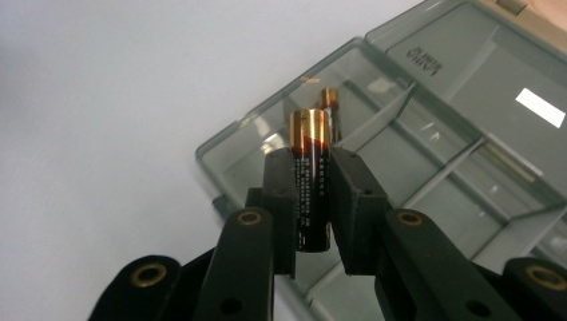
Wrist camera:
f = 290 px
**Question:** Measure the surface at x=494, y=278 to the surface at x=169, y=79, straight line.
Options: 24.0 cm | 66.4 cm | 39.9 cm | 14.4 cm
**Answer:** 24.0 cm

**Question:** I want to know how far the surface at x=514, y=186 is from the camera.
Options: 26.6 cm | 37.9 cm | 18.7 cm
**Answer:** 18.7 cm

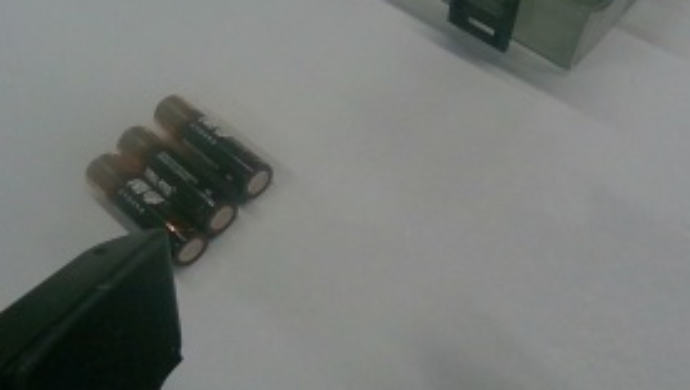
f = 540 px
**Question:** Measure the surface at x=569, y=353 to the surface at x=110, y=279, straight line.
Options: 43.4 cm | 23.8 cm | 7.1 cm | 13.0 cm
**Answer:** 13.0 cm

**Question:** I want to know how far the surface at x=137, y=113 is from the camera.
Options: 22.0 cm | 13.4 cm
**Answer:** 22.0 cm

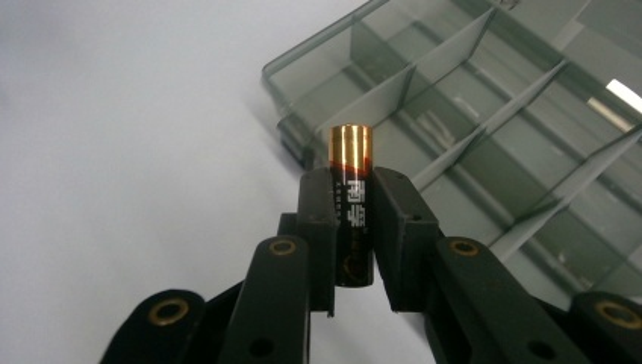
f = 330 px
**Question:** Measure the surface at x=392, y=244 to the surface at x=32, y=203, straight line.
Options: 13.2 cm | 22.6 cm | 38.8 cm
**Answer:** 22.6 cm

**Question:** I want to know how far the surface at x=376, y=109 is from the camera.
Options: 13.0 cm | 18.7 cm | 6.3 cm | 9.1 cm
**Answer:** 18.7 cm

